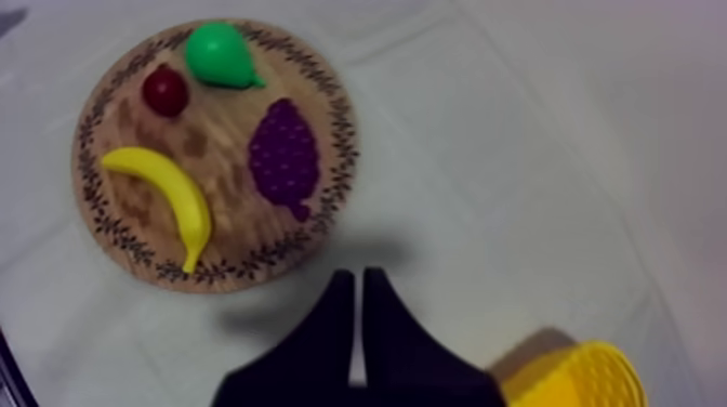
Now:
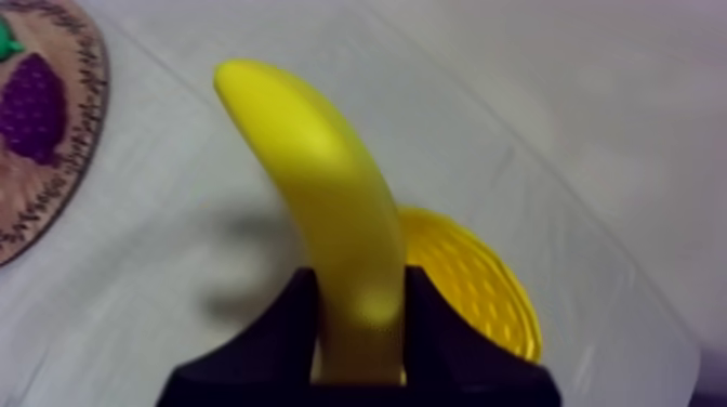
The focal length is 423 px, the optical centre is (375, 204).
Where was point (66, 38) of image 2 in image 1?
[317, 94]
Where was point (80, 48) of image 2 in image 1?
[333, 110]
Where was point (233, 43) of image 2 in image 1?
[470, 152]
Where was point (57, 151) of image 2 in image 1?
[307, 206]
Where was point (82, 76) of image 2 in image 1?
[335, 140]
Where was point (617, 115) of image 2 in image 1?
out of view
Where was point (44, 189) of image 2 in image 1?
[283, 237]
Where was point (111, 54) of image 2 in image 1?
[362, 126]
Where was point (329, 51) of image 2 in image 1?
[540, 180]
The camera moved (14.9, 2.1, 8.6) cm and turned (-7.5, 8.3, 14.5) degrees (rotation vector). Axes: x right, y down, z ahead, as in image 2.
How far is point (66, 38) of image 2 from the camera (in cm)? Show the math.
Match in image 1: (317, 94)
Lens distortion: too large to triangulate
Depth ≈ 30.2 cm
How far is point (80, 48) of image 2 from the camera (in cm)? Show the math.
Match in image 1: (333, 110)
Lens distortion: too large to triangulate
Depth ≈ 30.4 cm
